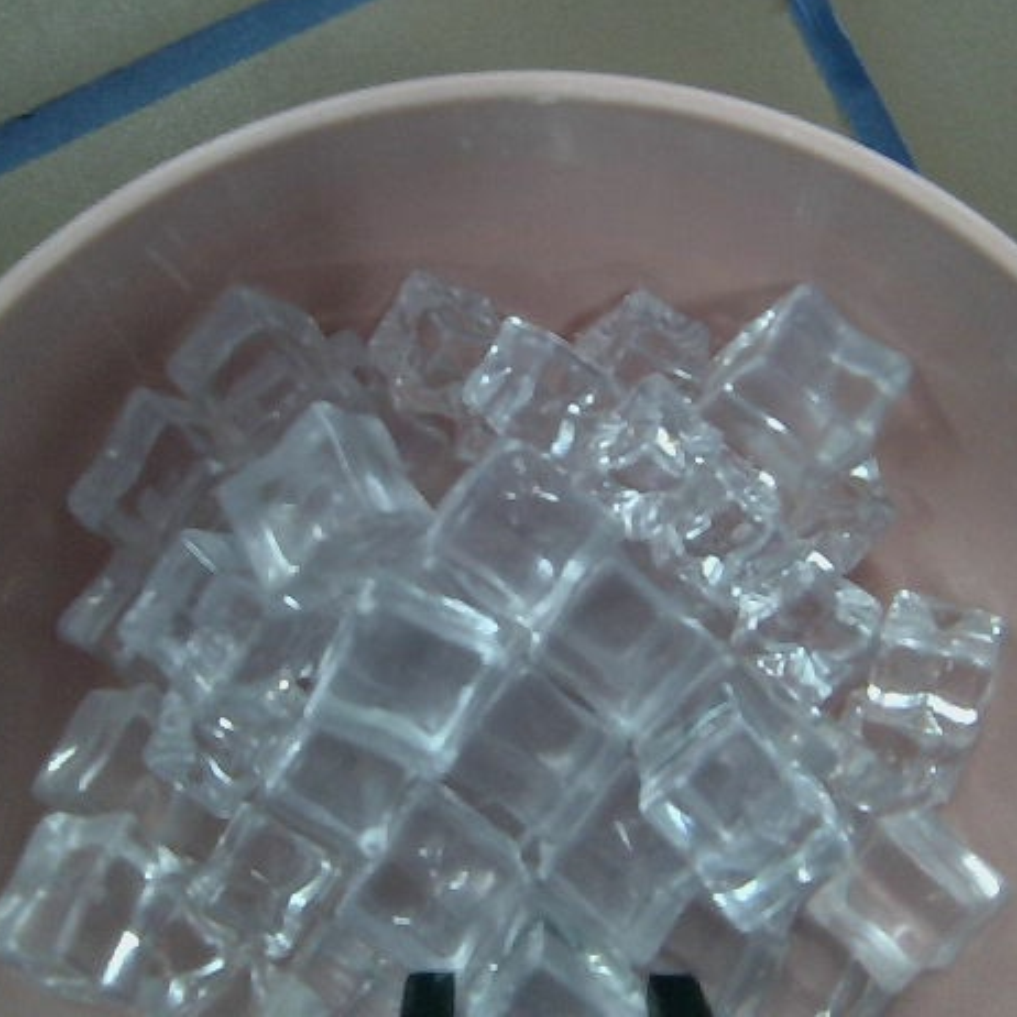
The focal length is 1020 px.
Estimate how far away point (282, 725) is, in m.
0.166
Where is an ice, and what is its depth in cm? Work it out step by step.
Pixel: (914, 894)
Edges: (856, 955), (961, 839)
Size in the image = √((961 − 856)² + (955 − 839)²) = 156 px
Physical size ≈ 2.8 cm
Depth = focal length × physical size ÷ size in the image = 1020 × 2.8 ÷ 156 = 18.3 cm
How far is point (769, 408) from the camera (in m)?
0.173
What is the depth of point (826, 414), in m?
0.172
